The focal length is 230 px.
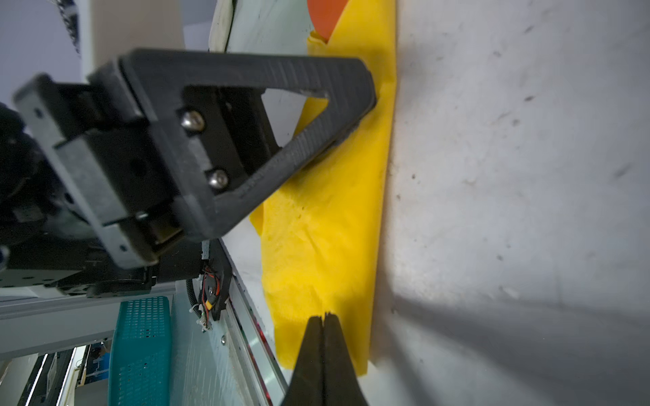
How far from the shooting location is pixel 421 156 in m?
0.087

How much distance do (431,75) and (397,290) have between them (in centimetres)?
8.1

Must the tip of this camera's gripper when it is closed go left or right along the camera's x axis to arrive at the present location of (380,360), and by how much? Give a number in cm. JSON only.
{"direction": "right", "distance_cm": 2.7}

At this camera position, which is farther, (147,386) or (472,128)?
(147,386)

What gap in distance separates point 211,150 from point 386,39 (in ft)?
0.272

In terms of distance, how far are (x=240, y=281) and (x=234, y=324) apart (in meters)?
0.048

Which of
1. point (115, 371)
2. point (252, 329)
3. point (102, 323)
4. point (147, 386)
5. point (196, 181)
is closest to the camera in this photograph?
point (196, 181)

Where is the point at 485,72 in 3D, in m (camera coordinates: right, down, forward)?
(0.052, -0.037, 0.072)

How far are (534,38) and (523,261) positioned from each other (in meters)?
0.058

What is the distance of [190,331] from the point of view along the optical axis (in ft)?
1.386

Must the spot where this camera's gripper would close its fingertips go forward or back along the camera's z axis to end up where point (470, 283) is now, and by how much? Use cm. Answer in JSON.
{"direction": "back", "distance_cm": 2.0}

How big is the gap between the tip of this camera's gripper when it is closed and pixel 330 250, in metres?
0.031

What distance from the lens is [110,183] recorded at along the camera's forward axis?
0.072 meters

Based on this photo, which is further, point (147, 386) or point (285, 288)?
point (147, 386)

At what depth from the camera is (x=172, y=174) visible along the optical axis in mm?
81

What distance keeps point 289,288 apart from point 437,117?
4.32 inches

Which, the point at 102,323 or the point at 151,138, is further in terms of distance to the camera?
the point at 102,323

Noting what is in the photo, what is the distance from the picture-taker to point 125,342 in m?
0.480

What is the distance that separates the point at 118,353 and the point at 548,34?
2.329 ft

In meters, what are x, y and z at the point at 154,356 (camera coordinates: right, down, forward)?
(-0.377, 0.340, 0.516)

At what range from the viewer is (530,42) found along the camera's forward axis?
64 mm

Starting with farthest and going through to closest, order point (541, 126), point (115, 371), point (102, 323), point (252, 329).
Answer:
point (102, 323) > point (115, 371) > point (252, 329) > point (541, 126)

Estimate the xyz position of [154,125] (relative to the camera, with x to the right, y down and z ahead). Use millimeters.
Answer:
(-55, -22, 76)

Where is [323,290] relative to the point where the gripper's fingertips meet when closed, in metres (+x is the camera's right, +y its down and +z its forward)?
(0.002, -0.006, 0.021)

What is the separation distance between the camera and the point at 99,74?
74 millimetres

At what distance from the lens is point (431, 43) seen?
8.6 centimetres

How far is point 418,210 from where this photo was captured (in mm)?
88
